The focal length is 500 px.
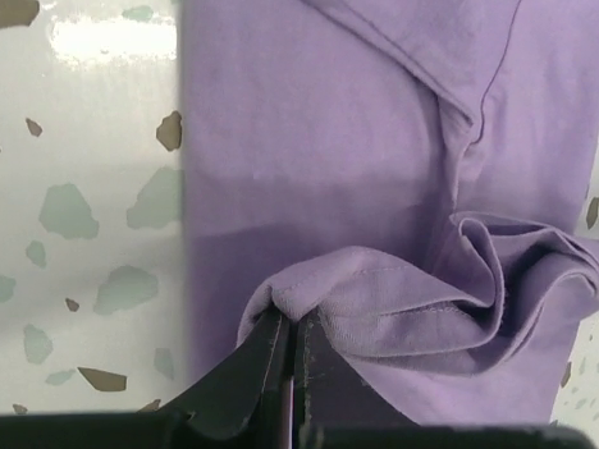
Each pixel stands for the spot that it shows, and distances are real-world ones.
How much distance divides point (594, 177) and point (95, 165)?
0.276m

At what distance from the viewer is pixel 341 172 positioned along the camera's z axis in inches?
7.60

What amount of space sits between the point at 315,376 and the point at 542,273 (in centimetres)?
15.1

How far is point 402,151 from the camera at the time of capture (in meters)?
0.204

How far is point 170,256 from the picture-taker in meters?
0.176

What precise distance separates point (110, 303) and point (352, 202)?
0.097 m

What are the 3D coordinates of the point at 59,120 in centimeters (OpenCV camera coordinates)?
(-7.0, -3.0, 14.8)

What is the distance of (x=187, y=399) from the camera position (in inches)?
3.12

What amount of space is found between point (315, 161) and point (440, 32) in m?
0.066

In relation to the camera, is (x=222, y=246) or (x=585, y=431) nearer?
(x=222, y=246)

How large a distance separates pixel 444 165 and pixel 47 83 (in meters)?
0.153

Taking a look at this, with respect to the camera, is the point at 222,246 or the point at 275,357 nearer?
the point at 275,357

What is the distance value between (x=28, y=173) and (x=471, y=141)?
168mm

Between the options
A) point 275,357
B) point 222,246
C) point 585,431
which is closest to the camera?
point 275,357

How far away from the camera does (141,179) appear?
16.5cm

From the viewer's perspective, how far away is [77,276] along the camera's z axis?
0.535ft

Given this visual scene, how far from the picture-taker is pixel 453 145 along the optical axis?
0.685 feet

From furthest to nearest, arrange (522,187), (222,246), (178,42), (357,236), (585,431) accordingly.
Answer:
1. (585,431)
2. (522,187)
3. (357,236)
4. (222,246)
5. (178,42)

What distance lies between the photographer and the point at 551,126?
245 mm

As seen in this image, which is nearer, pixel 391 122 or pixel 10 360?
pixel 10 360

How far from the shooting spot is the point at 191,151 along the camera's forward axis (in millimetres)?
169

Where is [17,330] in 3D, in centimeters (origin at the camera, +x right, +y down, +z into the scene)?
(-8.8, 3.3, 15.9)

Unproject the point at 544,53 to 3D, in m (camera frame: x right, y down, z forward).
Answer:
(0.116, -0.081, 0.230)
